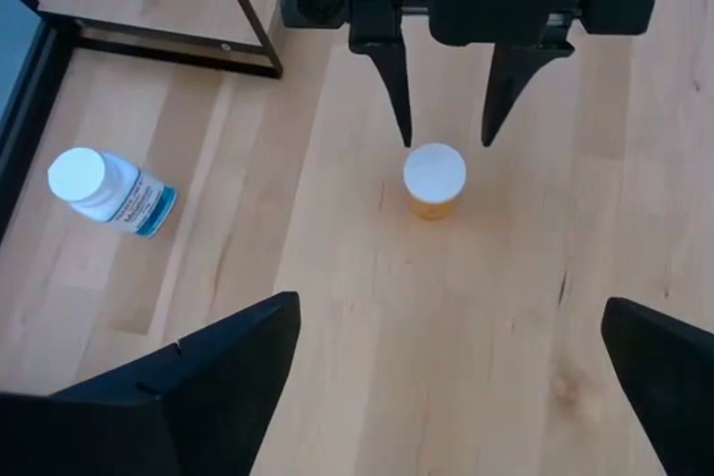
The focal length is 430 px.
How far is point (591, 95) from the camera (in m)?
0.396
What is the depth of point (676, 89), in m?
0.398
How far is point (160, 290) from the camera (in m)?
0.359
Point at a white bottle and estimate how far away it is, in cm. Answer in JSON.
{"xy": [113, 192], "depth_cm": 30.5}
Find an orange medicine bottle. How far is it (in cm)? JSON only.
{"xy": [434, 181], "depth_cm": 30.9}
